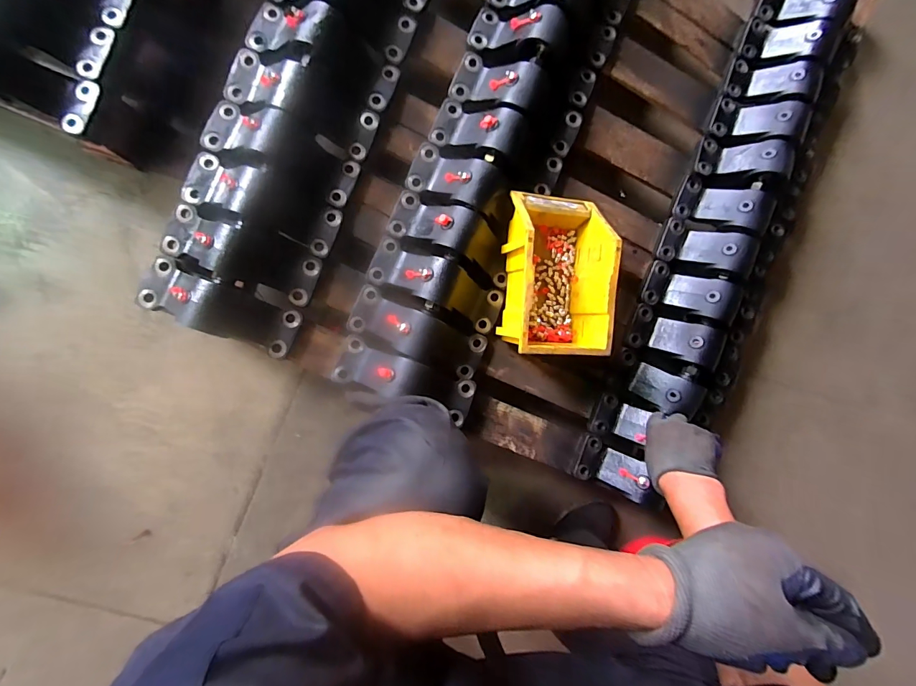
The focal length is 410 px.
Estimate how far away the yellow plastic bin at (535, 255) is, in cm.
64.8
